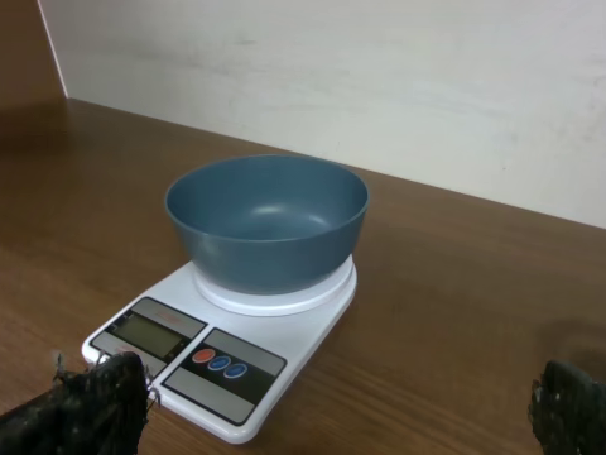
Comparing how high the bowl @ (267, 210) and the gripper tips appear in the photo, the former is higher.
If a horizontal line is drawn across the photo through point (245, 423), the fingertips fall above it.
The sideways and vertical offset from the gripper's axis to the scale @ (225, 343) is 9cm left and 13cm down.
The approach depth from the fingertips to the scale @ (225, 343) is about 17cm.
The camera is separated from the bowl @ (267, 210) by 42cm.
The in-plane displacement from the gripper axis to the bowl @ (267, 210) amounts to 8cm left and 9cm down.
